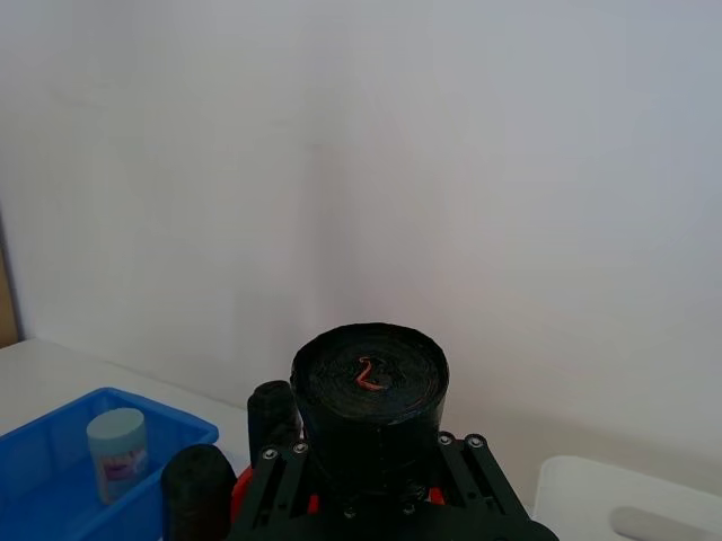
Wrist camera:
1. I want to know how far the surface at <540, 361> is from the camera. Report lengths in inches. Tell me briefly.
The surface at <540, 361> sits 16.4 in from the camera.
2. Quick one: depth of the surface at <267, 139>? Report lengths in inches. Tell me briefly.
The camera depth at the surface at <267, 139> is 19.1 in.
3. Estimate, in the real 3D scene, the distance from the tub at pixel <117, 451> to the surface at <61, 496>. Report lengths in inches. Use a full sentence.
The real-world distance between the tub at pixel <117, 451> and the surface at <61, 496> is approximately 3.8 in.
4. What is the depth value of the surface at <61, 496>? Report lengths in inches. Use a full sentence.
The estimated depth of the surface at <61, 496> from the camera is 17.2 in.
